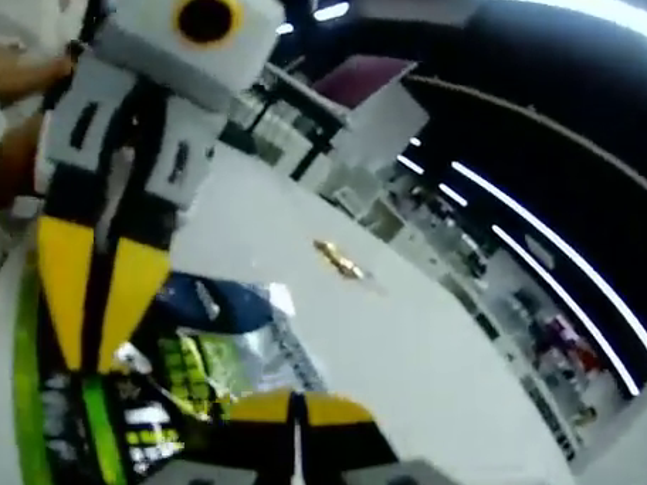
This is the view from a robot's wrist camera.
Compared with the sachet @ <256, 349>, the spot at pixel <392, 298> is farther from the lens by 28.7 centimetres.
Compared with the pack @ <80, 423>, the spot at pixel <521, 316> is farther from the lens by 391.9 centimetres.
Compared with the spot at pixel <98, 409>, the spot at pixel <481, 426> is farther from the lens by 22.4 centimetres.
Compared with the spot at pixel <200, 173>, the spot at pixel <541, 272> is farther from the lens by 392.7 centimetres.
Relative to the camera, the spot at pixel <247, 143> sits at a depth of 52.9 centimetres.
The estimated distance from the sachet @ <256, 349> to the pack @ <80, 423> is 10.3 centimetres.
